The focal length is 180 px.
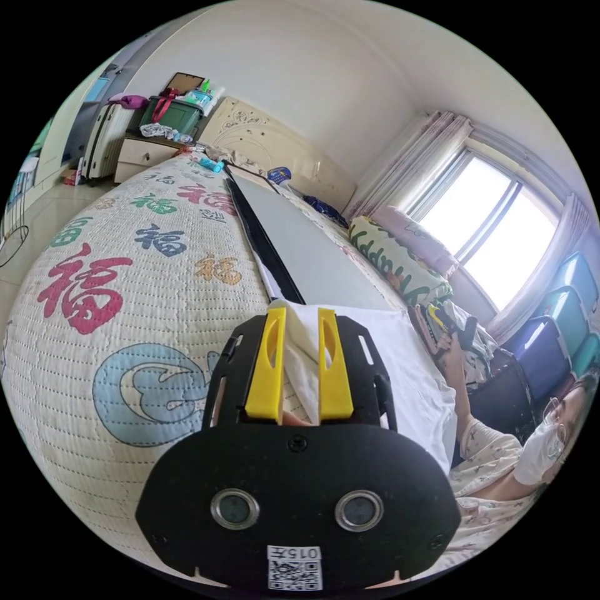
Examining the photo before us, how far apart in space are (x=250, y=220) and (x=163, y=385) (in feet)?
2.092

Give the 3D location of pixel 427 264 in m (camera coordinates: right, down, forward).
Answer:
(1.415, -0.474, 1.654)

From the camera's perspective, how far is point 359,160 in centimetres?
283.1

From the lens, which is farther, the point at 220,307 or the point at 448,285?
the point at 448,285

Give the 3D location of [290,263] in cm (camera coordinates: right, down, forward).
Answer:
(-3.8, -13.8, 55.6)

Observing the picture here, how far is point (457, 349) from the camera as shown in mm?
865

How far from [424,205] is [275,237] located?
3.554 meters

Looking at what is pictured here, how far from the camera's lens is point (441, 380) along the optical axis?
0.612m

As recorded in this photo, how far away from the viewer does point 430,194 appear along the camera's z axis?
96.43 inches

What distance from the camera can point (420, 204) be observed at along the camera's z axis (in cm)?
260.1

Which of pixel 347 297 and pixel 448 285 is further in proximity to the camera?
pixel 448 285

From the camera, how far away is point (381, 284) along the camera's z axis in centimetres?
139.3

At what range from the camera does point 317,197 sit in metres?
3.166

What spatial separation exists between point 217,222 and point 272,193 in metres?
1.348

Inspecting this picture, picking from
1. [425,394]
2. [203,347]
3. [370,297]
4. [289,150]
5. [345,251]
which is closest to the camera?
[203,347]

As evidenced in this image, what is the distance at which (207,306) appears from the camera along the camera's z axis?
28.6cm

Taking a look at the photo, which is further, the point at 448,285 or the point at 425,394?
the point at 448,285

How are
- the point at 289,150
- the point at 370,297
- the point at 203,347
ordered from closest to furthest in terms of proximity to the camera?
1. the point at 203,347
2. the point at 370,297
3. the point at 289,150

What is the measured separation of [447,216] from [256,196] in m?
3.396

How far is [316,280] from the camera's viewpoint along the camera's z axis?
574 millimetres

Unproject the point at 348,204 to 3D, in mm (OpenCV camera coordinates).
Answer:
(1046, -2278, 3488)

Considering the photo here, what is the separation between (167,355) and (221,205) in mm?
685

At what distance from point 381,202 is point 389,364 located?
10.737ft
